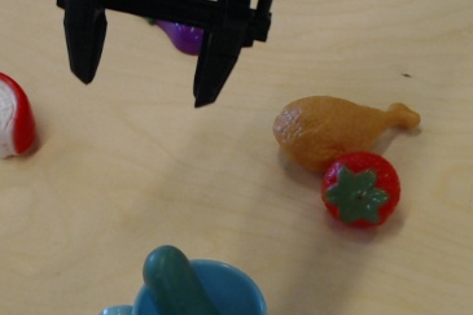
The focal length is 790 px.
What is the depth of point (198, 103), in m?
0.376
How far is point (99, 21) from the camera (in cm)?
36.8
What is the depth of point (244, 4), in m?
0.345
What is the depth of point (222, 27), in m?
0.343
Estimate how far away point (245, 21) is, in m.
0.343
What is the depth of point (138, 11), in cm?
35.4
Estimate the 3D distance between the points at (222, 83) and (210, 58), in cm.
1.6
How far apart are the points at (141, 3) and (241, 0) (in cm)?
4.4
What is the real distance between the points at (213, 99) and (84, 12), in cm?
7.3
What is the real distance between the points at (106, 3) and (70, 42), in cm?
2.5
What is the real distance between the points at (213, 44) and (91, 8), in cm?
5.6
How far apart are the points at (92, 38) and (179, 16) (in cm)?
4.0
